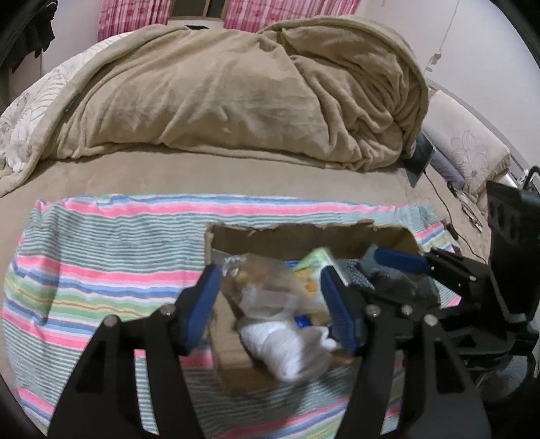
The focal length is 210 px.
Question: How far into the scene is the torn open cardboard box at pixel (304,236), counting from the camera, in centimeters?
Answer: About 20 centimeters from the camera.

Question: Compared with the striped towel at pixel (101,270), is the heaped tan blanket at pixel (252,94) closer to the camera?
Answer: No.

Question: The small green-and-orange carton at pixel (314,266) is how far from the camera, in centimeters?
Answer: Roughly 18 centimeters.

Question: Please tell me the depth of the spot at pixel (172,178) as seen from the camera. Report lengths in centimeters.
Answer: The depth is 30 centimeters.

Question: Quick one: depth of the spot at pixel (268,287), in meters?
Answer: Approximately 0.14 meters.

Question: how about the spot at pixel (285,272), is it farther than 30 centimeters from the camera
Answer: No.

